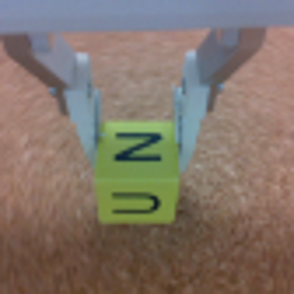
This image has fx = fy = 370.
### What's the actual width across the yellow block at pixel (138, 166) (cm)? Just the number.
3.7

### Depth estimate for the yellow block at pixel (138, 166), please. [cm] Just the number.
17.1

